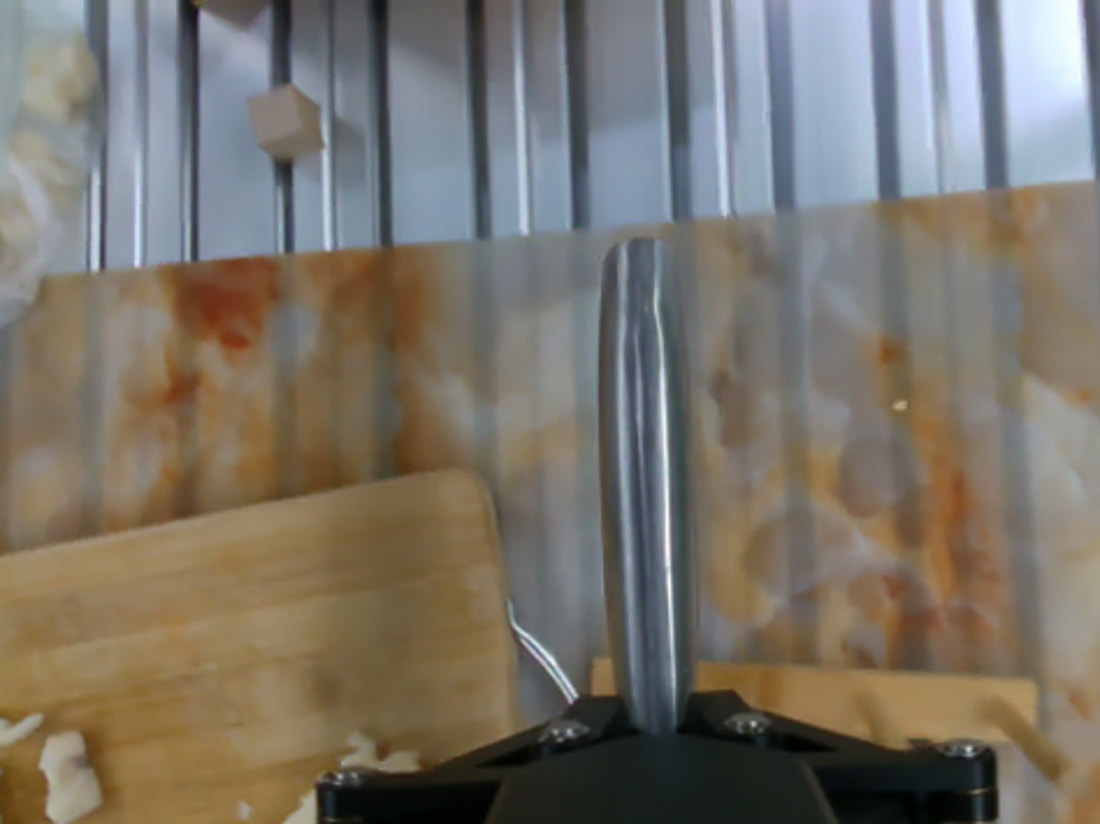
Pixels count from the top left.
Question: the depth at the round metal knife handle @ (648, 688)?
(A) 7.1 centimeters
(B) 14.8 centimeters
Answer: (B) 14.8 centimeters

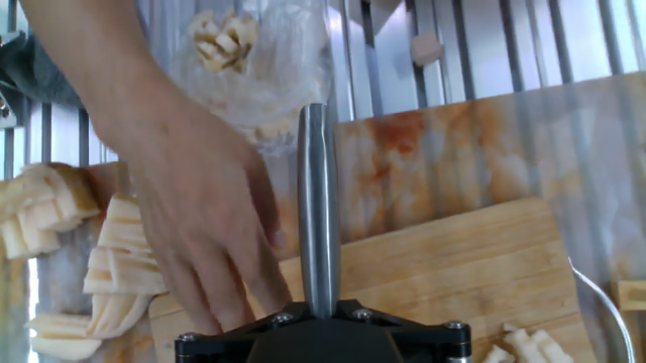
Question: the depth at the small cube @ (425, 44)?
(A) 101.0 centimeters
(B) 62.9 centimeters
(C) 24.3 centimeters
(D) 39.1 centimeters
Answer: (D) 39.1 centimeters

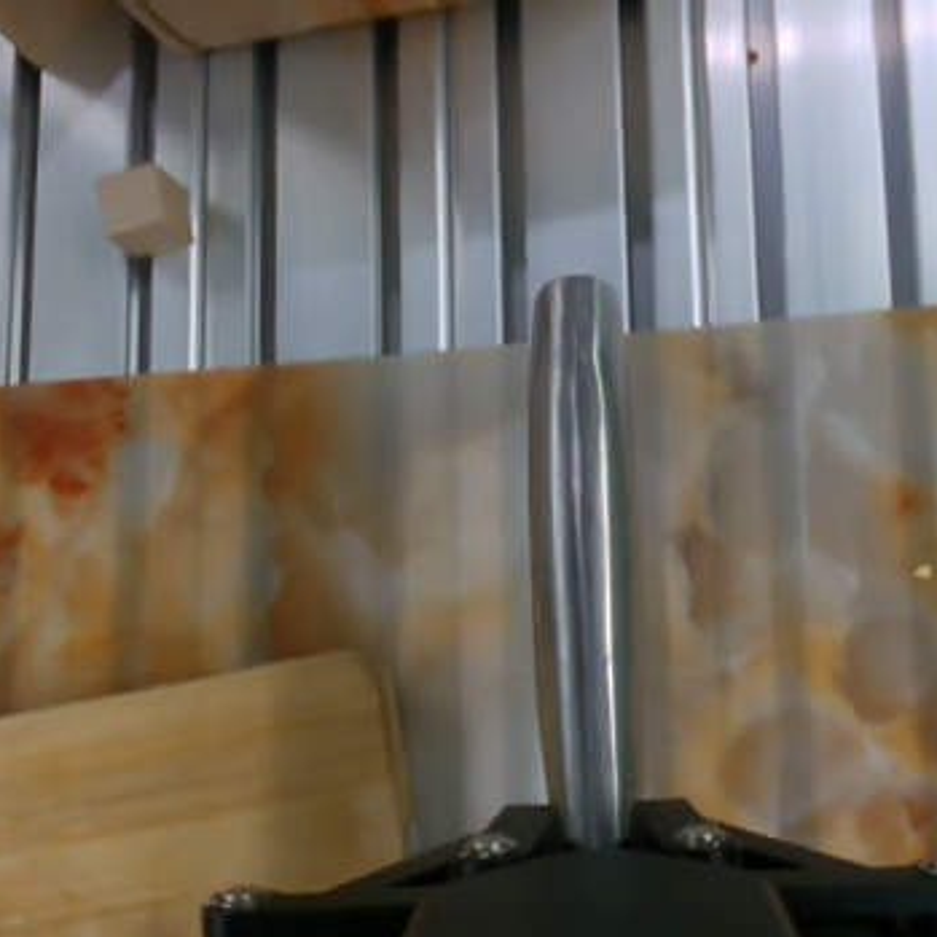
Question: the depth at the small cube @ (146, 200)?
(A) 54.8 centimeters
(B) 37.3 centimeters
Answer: (B) 37.3 centimeters

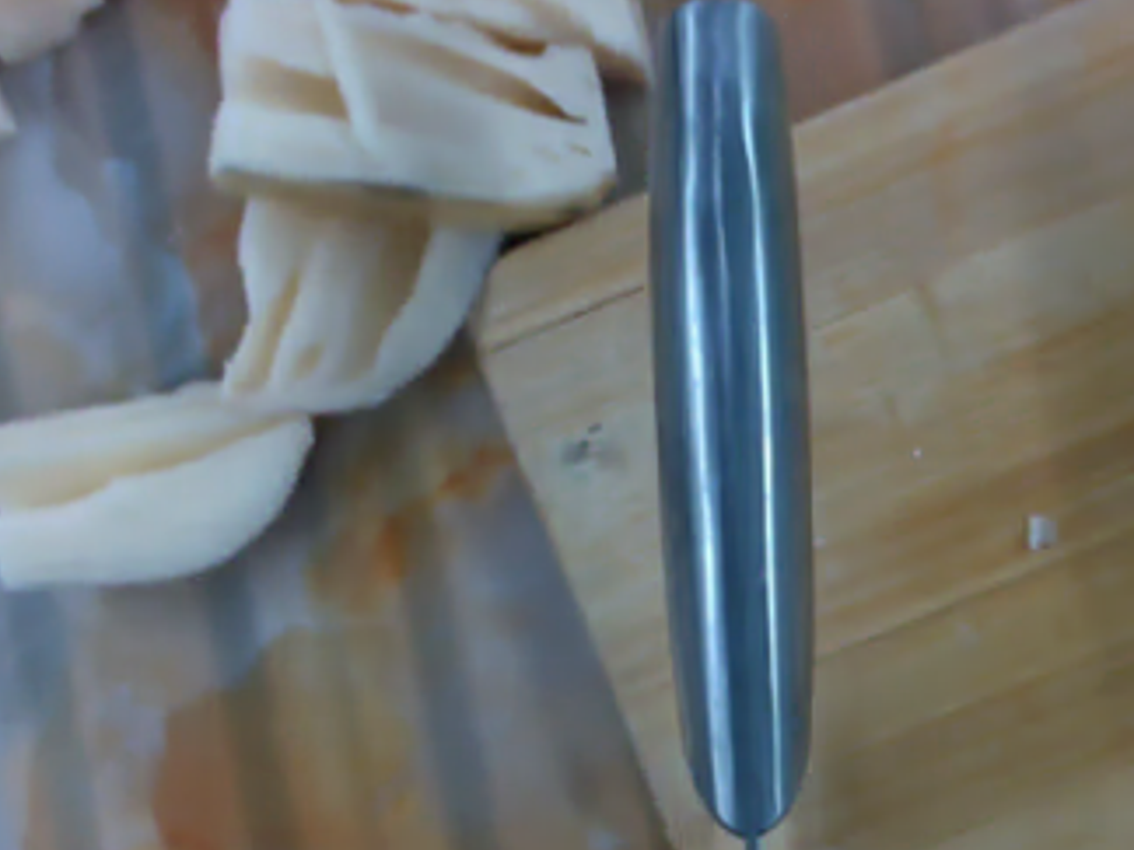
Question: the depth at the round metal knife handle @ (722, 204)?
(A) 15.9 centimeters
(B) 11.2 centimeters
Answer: (A) 15.9 centimeters

